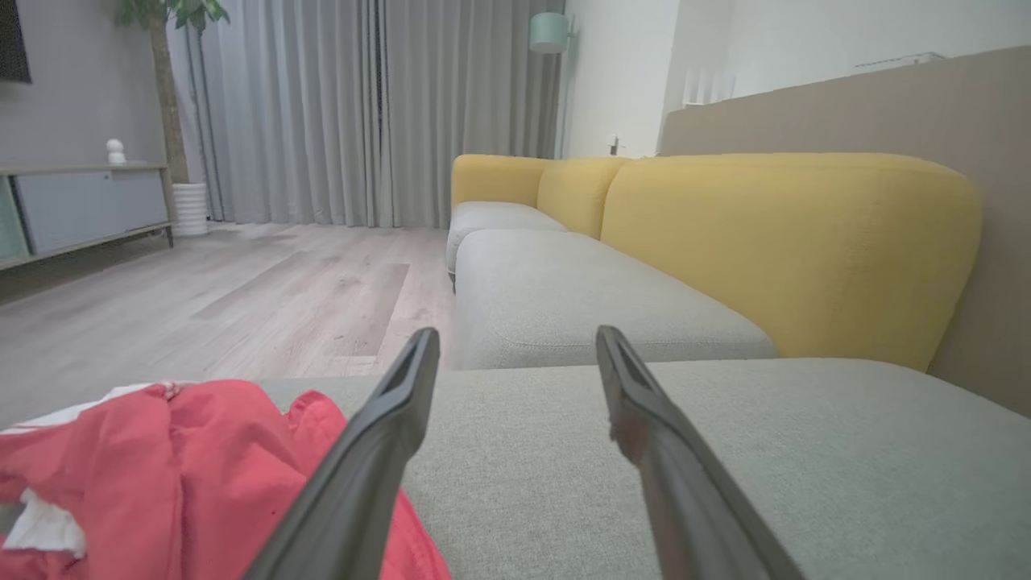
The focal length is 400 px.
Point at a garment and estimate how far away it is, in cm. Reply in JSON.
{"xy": [177, 468], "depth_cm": 18.1}
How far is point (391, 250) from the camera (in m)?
2.648
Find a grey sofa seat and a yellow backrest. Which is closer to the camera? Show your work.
Grey sofa seat: at (549, 284), depth ≈ 83.1 cm
Yellow backrest: at (825, 240), depth ≈ 69.1 cm
Depths: 69.1 < 83.1
Closer: yellow backrest
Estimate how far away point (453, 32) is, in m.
3.153
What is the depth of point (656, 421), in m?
0.075
